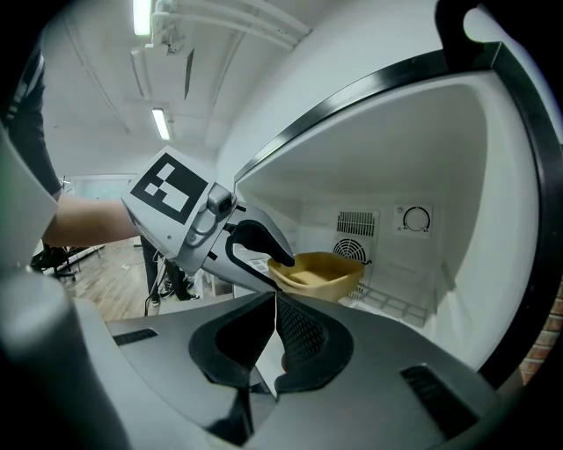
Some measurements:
**How far is the spot at 188,178 from me, looking through this camera? (Unit: mm)**
103 millimeters

**How far back from the lens is the fan vent at 353,250? (Unit: mm)**
268 millimeters

**From this vantage point, how far off is the spot at 270,240? (Unit: mm)**
171 millimeters

